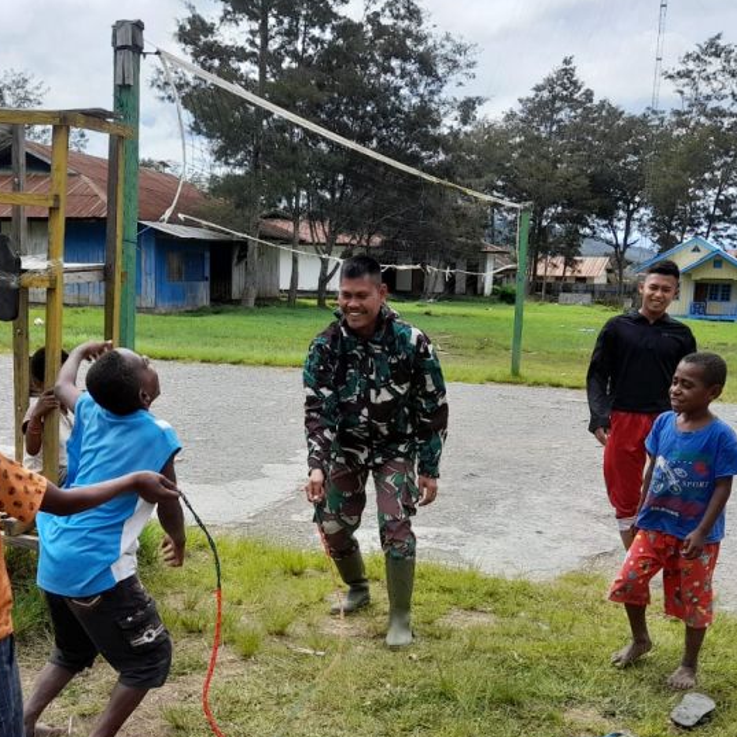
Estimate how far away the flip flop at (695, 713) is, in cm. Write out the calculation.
Edge pixels: (705, 694), (680, 728)
Physical size ≈ 17.2 cm
Size in the image = √((705 - 680)² + (728 - 694)²) = 42 px
Focal length ≈ 920 px
Distance = focal length × physical size / size in the image = 920 × 17.2 / 42 = 376.8 cm
